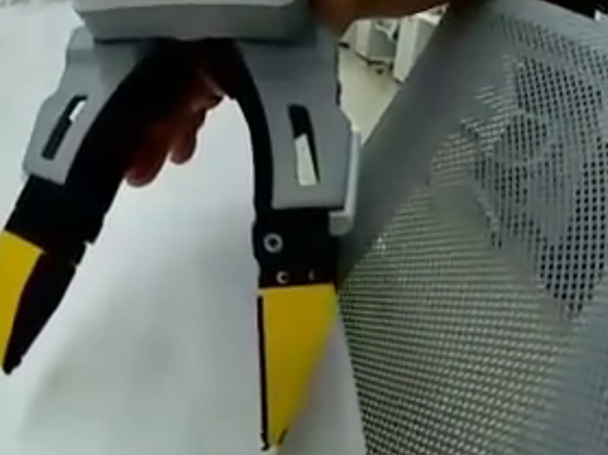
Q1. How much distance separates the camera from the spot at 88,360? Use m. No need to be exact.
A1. 0.17 m

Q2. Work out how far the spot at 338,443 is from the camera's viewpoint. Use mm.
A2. 164 mm

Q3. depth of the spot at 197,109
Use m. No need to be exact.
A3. 0.19 m

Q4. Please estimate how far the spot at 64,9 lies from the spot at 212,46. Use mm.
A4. 1348 mm

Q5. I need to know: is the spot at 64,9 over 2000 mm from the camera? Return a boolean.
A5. false

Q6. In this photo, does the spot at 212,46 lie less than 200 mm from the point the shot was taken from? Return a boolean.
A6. true

